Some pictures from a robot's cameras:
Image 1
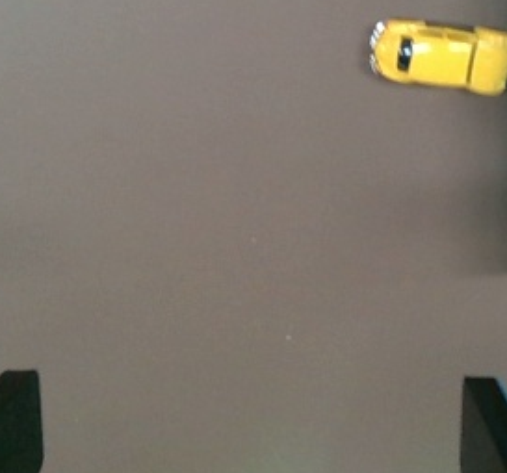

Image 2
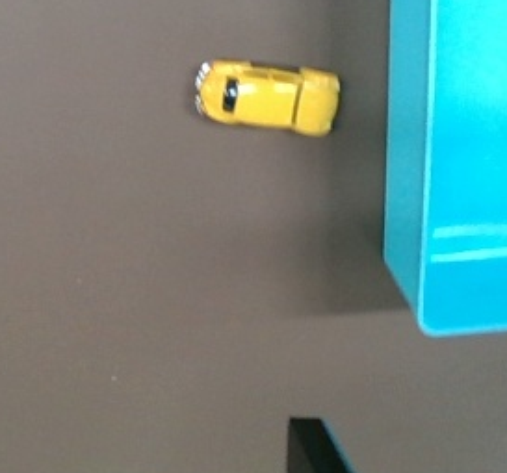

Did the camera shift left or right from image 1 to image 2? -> right
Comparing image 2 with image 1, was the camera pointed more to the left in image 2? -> no
